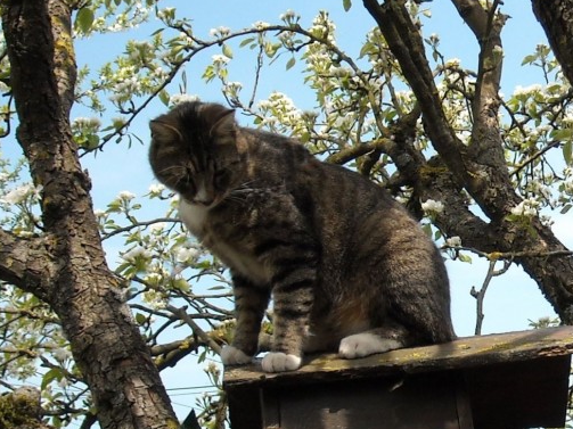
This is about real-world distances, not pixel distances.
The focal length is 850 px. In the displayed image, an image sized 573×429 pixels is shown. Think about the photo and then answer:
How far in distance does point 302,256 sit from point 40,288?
102 cm

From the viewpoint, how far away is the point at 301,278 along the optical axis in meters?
3.36

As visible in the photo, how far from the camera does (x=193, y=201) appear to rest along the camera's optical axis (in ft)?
12.2

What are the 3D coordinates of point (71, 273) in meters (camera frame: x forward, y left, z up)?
(3.07, 0.78, -0.22)

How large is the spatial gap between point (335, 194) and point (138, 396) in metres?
1.37

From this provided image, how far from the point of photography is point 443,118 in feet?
14.2

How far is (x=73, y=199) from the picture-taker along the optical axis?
3253mm

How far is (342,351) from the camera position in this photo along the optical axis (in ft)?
9.44

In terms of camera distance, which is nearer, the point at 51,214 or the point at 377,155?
the point at 51,214

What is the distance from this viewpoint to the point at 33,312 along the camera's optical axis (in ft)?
13.5

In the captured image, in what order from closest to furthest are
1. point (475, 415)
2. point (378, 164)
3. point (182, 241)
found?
point (475, 415) → point (182, 241) → point (378, 164)

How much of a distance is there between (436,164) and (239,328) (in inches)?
79.2

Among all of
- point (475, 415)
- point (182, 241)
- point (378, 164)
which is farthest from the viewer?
point (378, 164)

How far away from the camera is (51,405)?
4.27 m

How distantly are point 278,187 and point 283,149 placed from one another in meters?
0.35

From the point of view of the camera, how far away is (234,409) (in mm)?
2880

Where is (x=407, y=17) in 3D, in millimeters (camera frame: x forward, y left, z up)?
(4397, -616, 1005)

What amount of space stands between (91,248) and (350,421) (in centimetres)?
120

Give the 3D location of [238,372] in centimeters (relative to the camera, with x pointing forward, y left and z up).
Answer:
(274, 15, -51)

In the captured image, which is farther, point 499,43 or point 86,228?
point 499,43

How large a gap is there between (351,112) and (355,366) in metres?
3.48

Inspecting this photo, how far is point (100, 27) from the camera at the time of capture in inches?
274

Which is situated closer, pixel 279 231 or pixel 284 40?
pixel 279 231
